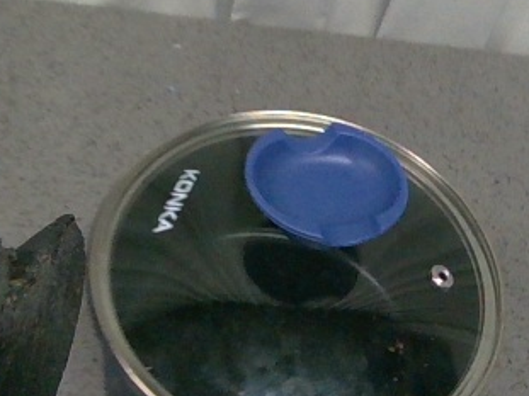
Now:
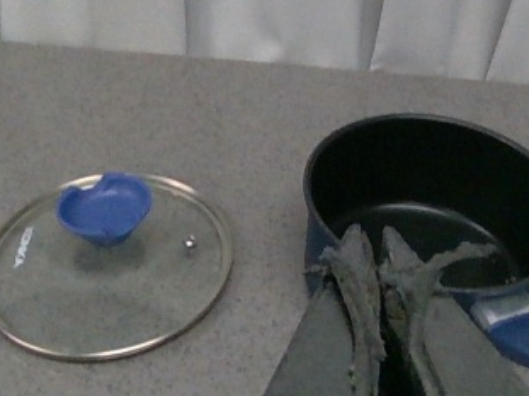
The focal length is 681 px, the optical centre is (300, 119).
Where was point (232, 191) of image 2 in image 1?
[14, 213]
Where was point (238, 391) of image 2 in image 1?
out of view
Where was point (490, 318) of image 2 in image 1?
out of view
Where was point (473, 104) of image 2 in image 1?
[359, 72]
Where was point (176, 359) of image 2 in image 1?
out of view
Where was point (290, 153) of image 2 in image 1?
[107, 149]
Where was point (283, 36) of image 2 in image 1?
out of view
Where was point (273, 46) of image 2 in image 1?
out of view
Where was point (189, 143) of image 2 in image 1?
out of view
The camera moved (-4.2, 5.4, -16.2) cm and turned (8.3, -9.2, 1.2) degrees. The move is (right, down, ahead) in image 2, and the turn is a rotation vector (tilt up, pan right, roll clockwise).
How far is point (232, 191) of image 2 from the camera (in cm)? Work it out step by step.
Same point in image 1: (14, 213)
Lens distortion: small
With the camera's turn undone = (14, 213) rotated by (-8.3, 9.2, -1.2) degrees = (132, 314)
Parallax in y = 314 - 191 = 123 px
Pixels from centre = 314 - 119 = 195 px
Depth = (focal length · move down - pixels from centre · move ahead) / parallax = (681 · 5.4 - 195 · (-16.2)) / 123 = (3677.4 - (-3159)) / 123 = 6836.4 / 123 = 55.6 cm
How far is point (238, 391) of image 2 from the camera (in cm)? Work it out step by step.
Same point in image 1: out of view, so can't triangulate
Depth by eye ≈ 39.8 cm
